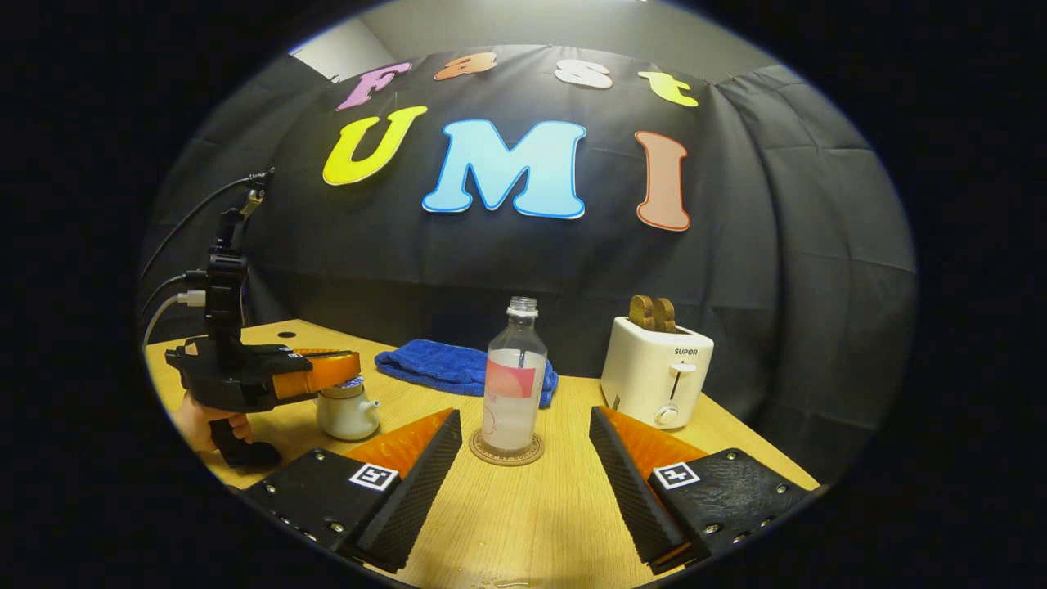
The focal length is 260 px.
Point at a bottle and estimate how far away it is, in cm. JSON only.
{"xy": [518, 352], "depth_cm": 22.4}
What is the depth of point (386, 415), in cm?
28.5
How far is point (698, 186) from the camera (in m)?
0.498
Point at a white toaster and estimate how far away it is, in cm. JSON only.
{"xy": [656, 365], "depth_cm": 28.7}
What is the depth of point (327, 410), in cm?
19.4
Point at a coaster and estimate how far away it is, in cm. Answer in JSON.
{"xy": [507, 460], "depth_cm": 23.6}
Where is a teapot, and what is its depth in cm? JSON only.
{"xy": [347, 415], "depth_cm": 20.5}
